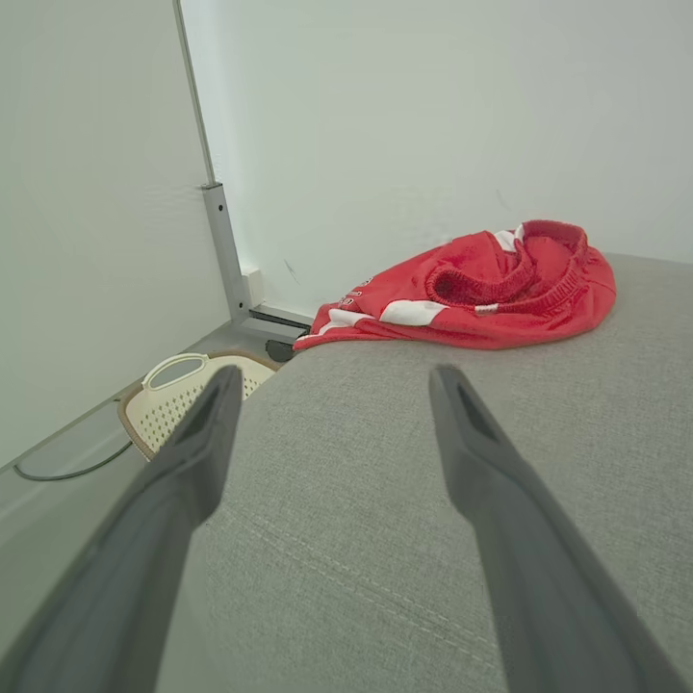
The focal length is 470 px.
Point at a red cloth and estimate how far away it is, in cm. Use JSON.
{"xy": [506, 290], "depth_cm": 39.0}
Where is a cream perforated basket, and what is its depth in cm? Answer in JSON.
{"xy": [156, 405], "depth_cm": 75.2}
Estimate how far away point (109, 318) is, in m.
0.839
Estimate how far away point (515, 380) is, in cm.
33.4
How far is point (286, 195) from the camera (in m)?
0.959
